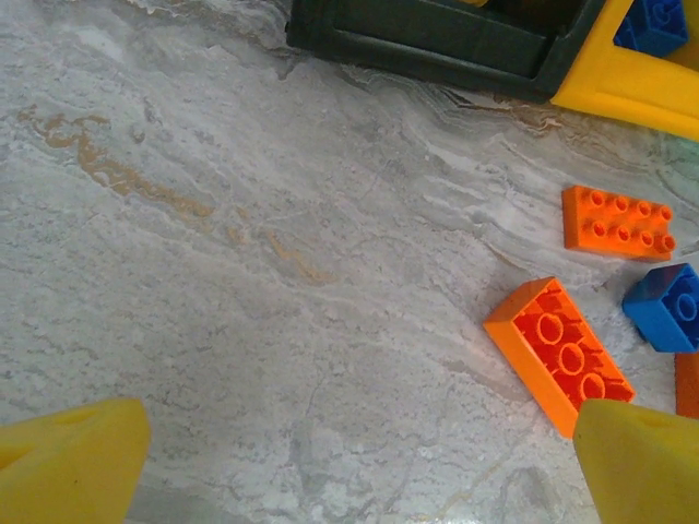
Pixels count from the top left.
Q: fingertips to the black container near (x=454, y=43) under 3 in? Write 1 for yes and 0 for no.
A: 0
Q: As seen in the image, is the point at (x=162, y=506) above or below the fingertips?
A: Below.
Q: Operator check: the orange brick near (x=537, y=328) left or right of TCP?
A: Right.
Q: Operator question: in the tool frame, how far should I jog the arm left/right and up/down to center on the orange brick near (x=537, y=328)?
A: Right by 2.9 in, then down by 1.1 in.
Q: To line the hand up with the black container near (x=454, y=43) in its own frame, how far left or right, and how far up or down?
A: Right by 1.5 in, then up by 3.1 in.
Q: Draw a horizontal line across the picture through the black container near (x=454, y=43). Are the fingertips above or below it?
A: Below.
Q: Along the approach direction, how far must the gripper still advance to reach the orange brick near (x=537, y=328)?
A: 3.1 in.
